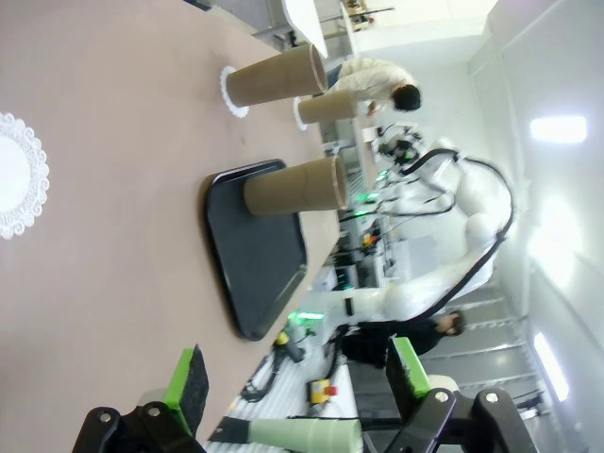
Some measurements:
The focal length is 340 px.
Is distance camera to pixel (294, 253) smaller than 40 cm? no
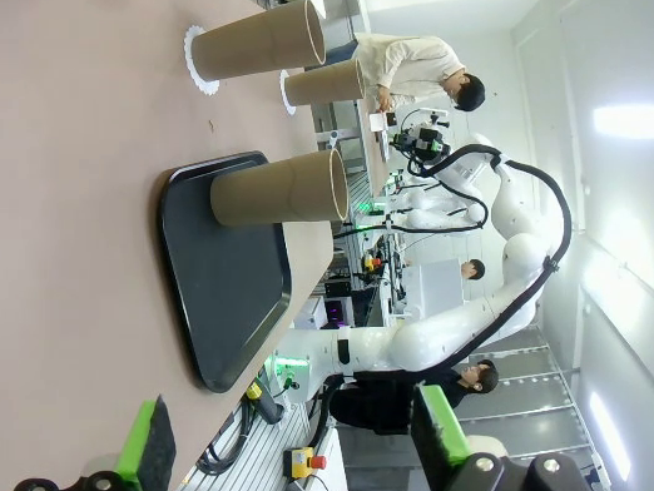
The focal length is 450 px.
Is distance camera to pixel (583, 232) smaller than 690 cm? yes
